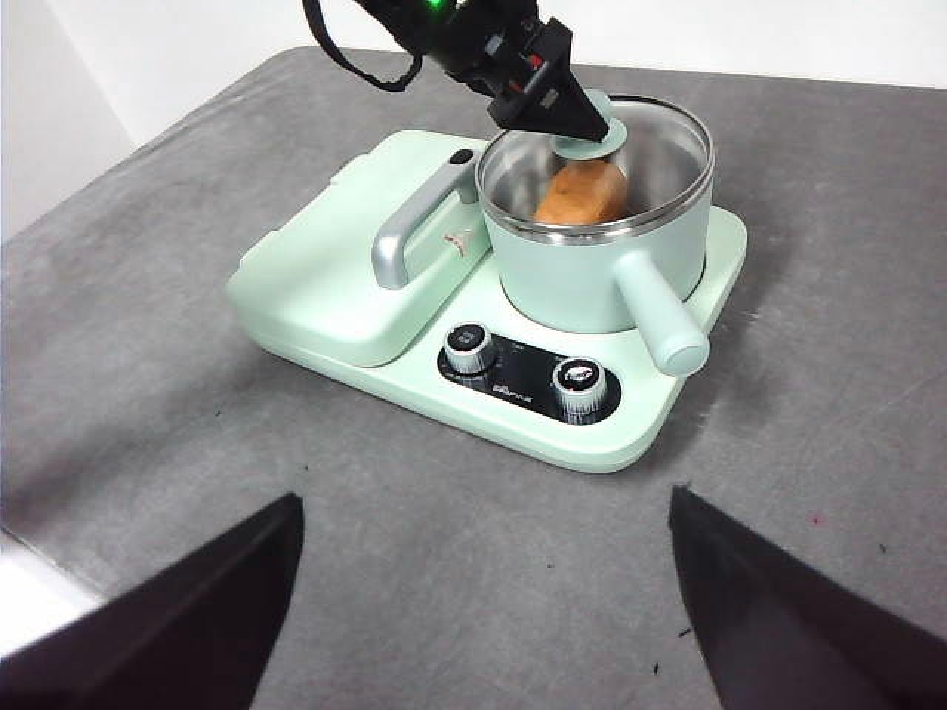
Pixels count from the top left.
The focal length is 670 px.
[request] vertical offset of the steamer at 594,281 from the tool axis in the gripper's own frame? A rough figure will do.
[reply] Down 4 centimeters
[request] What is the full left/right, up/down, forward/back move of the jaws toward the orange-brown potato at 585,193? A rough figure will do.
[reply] Right 7 centimeters, up 1 centimeter, forward 34 centimeters
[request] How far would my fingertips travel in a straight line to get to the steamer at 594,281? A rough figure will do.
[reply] 32 centimeters
